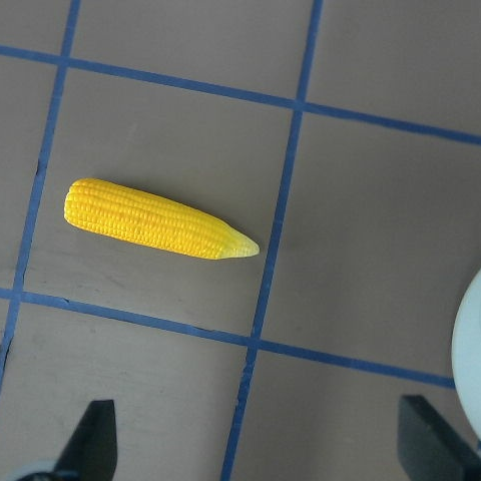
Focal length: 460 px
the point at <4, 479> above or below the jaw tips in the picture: below
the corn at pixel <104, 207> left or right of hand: left
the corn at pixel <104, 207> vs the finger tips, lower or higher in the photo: higher
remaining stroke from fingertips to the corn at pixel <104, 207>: 0.258 m
